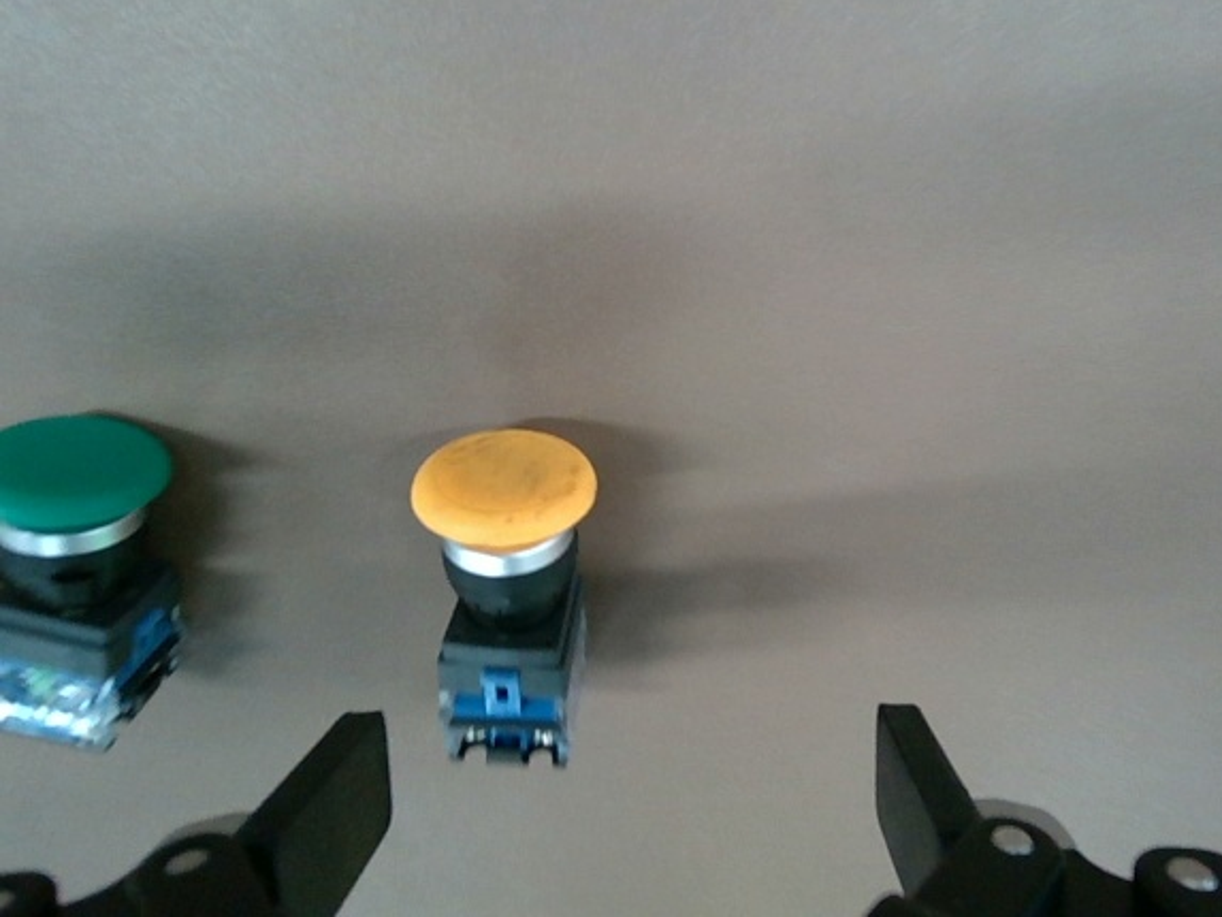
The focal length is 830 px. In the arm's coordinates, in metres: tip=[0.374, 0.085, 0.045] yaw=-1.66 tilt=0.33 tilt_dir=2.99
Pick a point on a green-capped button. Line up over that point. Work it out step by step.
Green-capped button: pixel (75, 532)
Spot straight below the gripper: (653, 566)
Offset right in the picture ≈ -0.123 m
Offset up in the picture ≈ 0.030 m
Picture right, in the arm's axes = (cos(yaw), sin(yaw)) = (cos(-1.66), sin(-1.66)) = (-0.089, -0.996)
Picture up, in the arm's axes = (-sin(yaw), cos(yaw)) = (0.996, -0.089)
Move = offset right · picture right + offset up · picture up = -0.123 · (-0.089, -0.996) + 0.030 · (0.996, -0.089) = (0.041, 0.120) m
Goal = tip + move = (0.374, 0.085) + (0.041, 0.120) = (0.415, 0.205) m
Distance to move = √(0.041² + 0.120²) = 0.127 m
Lined up already (within 0.02 m)? 0.127 ≥ 0.02, so no
